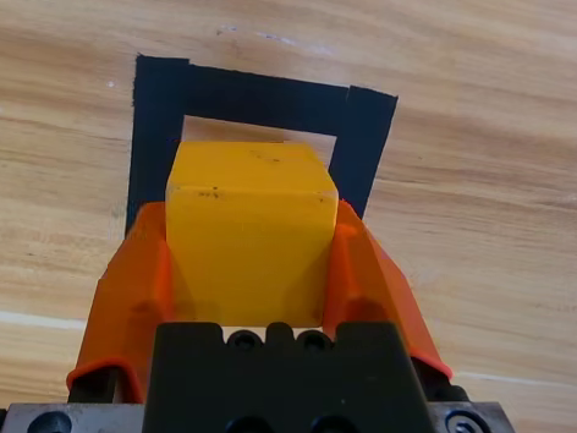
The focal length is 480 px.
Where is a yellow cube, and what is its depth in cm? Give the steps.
Location: (251, 206)
Opposite edges: (166, 234), (331, 234)
Span in the image = 331 - 166 = 165 px
Actual span ≈ 4.0 cm
Depth = focal length × actual span / span in the image = 480 × 4.0 / 165 = 11.6 cm
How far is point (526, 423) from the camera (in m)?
0.26
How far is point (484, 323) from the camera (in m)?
0.23
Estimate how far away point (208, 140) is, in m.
0.20
